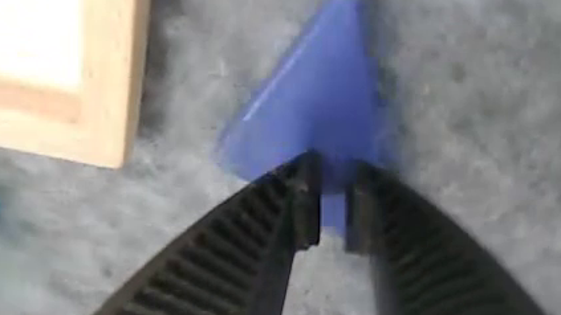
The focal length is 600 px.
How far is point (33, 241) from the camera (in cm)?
13.6
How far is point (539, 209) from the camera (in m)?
0.130
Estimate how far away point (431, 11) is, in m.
0.110
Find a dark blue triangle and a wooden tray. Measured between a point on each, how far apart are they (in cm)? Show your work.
Dark blue triangle: pixel (317, 103), depth ≈ 11.7 cm
Wooden tray: pixel (40, 21), depth ≈ 10.9 cm
Difference across the image ≈ 5.2 cm
Depth difference = 11.7 - 10.9 = 0.8 cm
Total distance = sqrt(difference across the image^2 + depth difference^2) = sqrt(5.2^2 + 0.8^2) = 5.3 cm
